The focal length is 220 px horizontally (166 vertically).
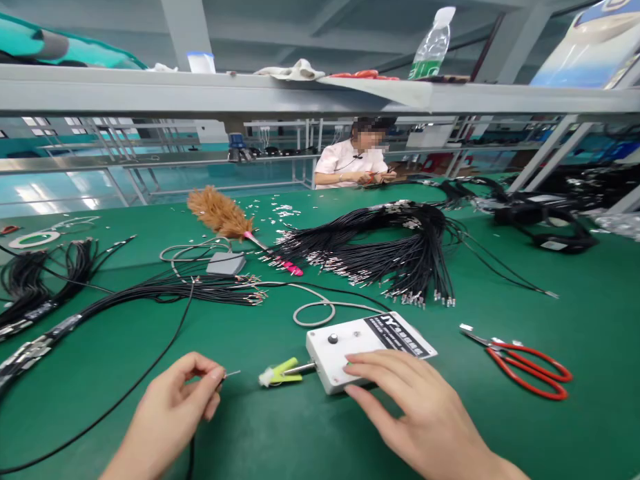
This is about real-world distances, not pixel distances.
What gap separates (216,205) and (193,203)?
164 mm

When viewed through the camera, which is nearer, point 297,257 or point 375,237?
point 297,257

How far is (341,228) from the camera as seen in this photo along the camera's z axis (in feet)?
2.285

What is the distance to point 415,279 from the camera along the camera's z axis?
1.706 ft

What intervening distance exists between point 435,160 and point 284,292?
4.876m

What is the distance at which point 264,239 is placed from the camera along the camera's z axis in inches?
26.41

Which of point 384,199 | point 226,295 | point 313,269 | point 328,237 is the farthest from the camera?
point 384,199

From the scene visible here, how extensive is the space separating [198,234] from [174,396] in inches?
23.15

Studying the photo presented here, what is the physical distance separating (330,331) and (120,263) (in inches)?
23.06

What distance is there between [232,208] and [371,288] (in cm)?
54.9

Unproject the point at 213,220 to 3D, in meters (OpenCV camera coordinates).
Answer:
(-0.374, -0.092, 0.712)

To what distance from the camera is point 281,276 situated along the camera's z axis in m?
0.507

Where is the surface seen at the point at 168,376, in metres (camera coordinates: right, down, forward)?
(-0.153, 0.184, 0.196)

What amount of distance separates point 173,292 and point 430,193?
1294 millimetres

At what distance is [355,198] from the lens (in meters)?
1.116

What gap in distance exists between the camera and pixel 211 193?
0.829m

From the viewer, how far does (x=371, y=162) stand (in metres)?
1.406

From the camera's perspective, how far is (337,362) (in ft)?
0.946

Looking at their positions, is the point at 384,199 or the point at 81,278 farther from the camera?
the point at 384,199

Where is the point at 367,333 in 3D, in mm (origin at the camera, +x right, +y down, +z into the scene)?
(68, 185, 334)

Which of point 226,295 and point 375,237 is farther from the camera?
point 375,237

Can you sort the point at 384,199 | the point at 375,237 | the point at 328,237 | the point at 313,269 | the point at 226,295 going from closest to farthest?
the point at 226,295 → the point at 313,269 → the point at 328,237 → the point at 375,237 → the point at 384,199

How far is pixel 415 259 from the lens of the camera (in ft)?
1.937
